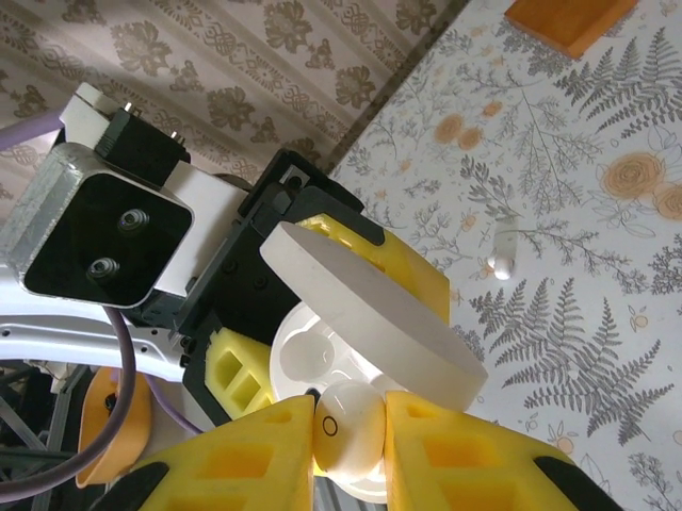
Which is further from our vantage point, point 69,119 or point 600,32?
point 600,32

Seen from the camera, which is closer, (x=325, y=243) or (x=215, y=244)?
(x=325, y=243)

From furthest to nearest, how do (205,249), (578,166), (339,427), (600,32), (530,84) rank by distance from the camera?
1. (530,84)
2. (600,32)
3. (578,166)
4. (205,249)
5. (339,427)

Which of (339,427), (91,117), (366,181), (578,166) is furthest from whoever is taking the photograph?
(366,181)

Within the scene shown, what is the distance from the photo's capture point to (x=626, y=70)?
14.11 inches

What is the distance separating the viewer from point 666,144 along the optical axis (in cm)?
31.2

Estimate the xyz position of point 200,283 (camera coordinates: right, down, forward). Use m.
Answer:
(-0.054, 0.011, 0.157)

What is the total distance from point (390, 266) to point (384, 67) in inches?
24.24

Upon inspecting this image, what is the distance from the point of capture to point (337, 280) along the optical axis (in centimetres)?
7.5

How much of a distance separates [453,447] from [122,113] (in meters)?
0.127

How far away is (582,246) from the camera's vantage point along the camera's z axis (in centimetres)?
32.9

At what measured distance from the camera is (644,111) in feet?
1.095

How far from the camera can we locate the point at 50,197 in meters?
0.112

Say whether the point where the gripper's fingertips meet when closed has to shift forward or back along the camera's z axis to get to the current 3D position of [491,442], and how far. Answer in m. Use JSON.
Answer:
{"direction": "back", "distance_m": 0.025}

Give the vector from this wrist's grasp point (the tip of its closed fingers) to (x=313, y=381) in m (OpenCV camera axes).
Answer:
(-0.010, 0.000, 0.024)

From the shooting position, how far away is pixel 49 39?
0.500 metres

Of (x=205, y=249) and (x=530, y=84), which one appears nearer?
(x=205, y=249)

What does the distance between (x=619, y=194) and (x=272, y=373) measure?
0.321 m

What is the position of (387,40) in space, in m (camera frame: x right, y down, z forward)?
(0.066, -0.329, 0.634)

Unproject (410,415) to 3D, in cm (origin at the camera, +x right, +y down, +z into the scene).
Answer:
(1.3, 3.1, 8.0)

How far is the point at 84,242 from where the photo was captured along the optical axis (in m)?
0.117

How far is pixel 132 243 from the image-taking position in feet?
0.416

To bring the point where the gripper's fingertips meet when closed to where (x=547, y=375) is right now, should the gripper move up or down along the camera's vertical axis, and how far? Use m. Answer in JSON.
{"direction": "down", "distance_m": 0.055}

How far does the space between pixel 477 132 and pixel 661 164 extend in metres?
0.185

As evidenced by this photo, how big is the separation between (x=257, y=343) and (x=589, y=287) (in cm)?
27.3

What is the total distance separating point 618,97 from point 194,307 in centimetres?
38.6

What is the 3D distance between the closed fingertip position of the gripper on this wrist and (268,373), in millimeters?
46
